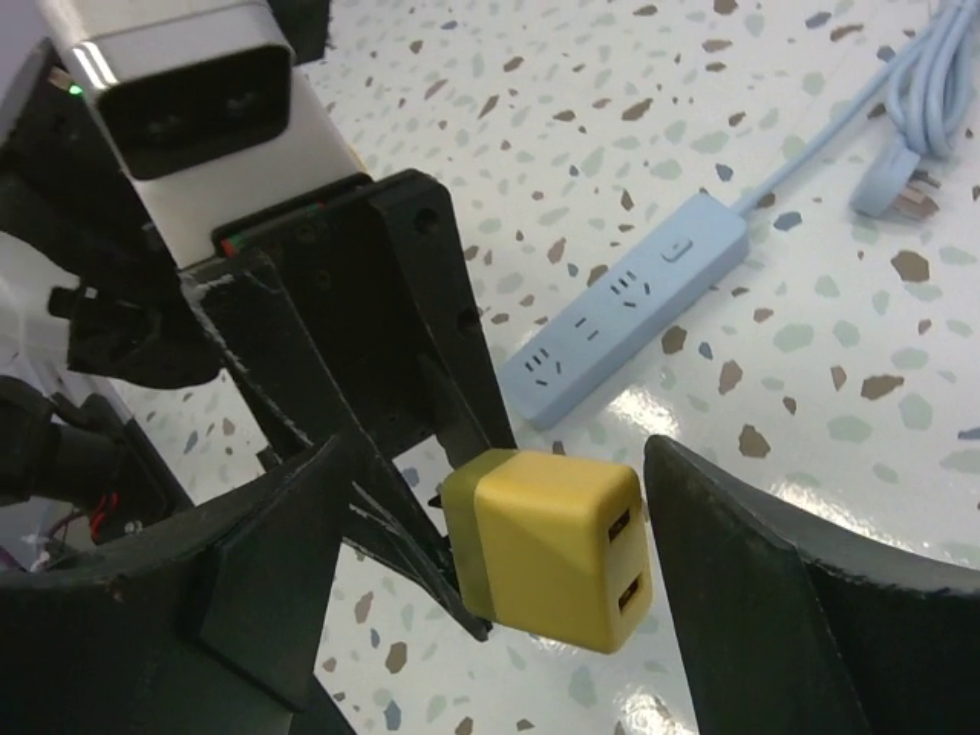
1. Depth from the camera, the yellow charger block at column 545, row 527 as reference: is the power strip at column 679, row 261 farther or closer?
farther
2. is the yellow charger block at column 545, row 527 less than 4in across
Yes.
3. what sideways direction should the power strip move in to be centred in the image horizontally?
left
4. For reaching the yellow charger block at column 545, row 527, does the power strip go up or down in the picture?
down
